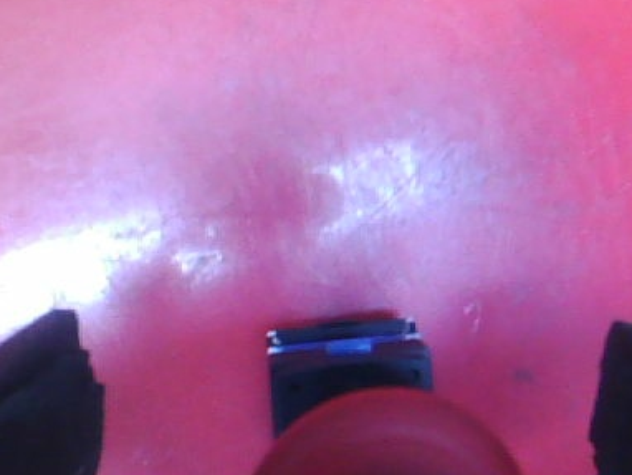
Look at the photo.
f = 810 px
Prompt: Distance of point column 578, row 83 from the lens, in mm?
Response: 175 millimeters.

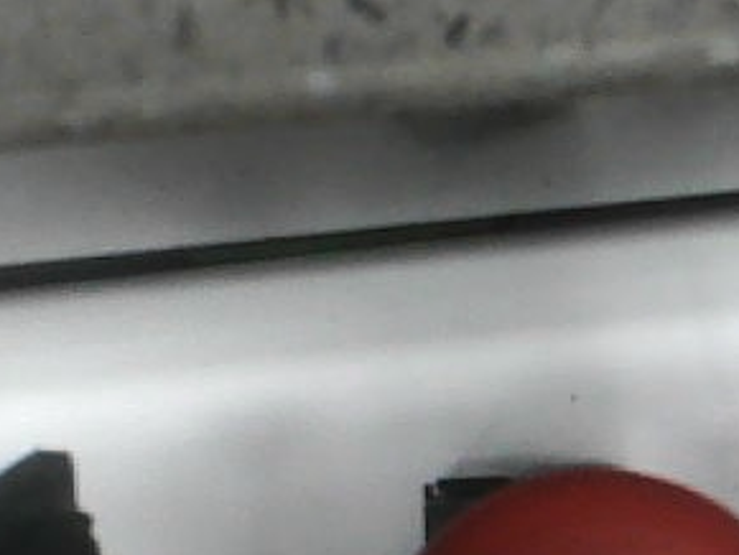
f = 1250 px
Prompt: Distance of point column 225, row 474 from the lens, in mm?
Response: 178 millimeters.

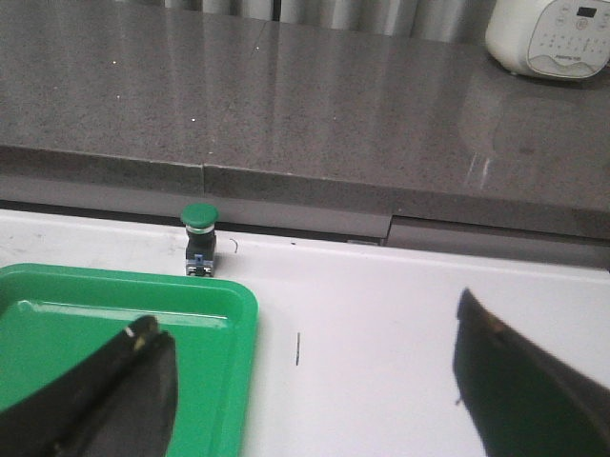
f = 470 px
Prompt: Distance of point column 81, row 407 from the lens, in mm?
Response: 75 millimeters.

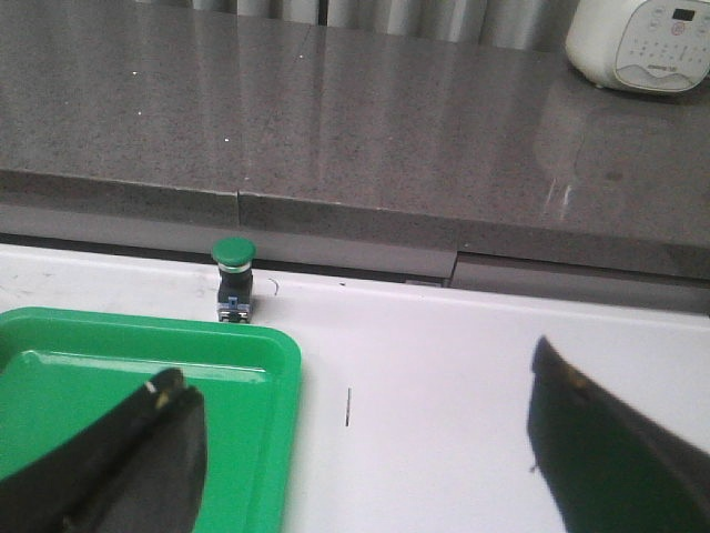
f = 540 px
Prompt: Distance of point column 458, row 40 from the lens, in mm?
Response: 1073 millimeters.

